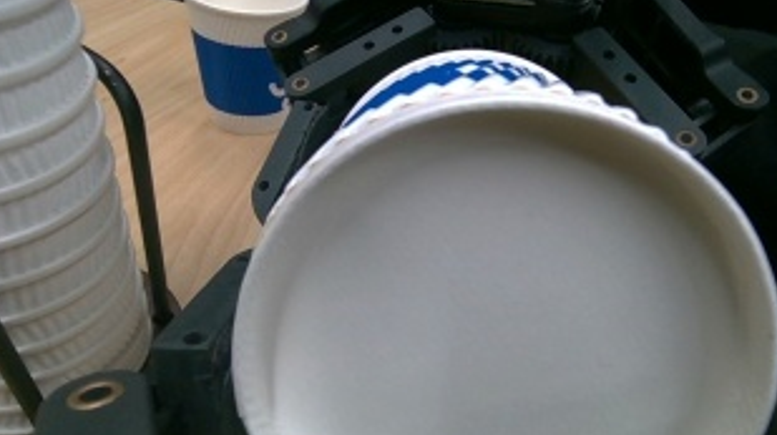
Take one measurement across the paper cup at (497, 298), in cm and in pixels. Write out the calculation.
Actual span: about 6.6 cm
Opposite edges: (239, 301), (775, 295)
Apparent span = sqrt((775 - 239)^2 + (301 - 295)^2) = 536 px
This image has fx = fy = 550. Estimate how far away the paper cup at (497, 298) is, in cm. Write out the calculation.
Distance = focal length * actual span / apparent span = 550 * 6.6 / 536 = 6.8 cm
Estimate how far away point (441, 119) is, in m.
0.062
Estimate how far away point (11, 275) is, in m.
0.153
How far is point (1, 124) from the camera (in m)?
0.131
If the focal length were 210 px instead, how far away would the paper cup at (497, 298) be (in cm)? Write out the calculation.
Distance = focal length * actual span / apparent span = 210 * 6.6 / 536 = 2.6 cm
